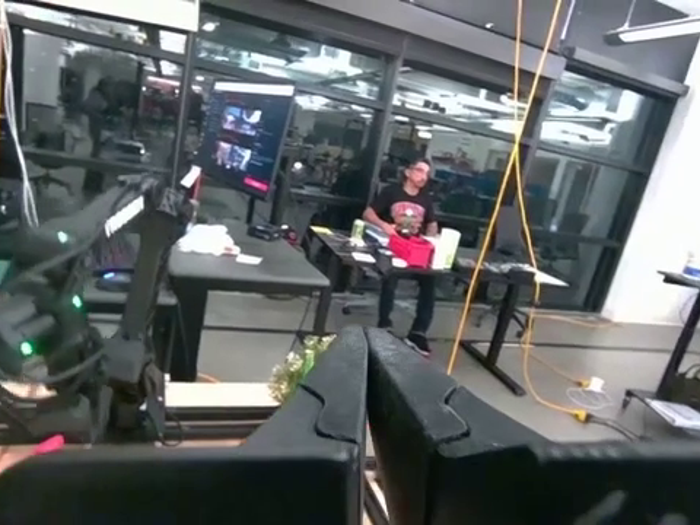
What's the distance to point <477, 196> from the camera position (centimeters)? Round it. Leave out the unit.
436
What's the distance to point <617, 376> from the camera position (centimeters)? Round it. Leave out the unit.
380
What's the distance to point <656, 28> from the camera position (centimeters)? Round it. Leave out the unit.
281
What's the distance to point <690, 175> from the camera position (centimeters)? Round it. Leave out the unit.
490
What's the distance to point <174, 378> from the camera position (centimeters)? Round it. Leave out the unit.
123
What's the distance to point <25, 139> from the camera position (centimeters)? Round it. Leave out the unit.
311
